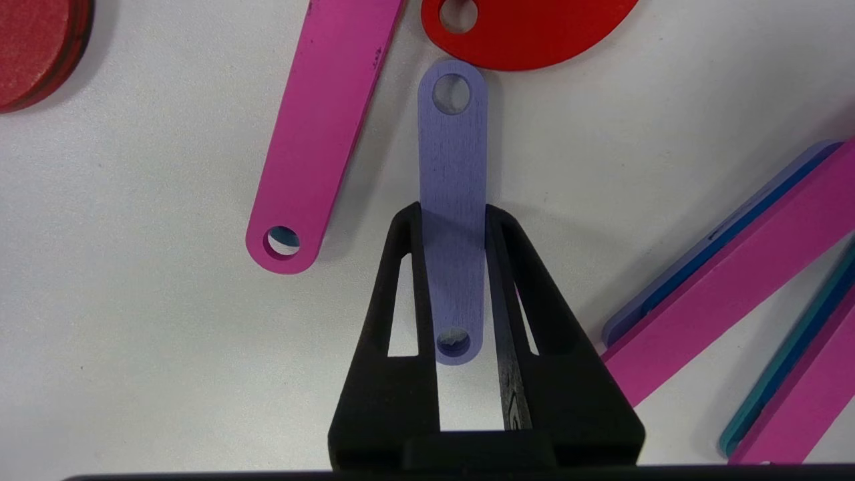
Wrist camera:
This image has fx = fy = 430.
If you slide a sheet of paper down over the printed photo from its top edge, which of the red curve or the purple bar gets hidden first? the red curve
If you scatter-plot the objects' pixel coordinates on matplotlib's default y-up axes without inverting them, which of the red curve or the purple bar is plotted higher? the purple bar
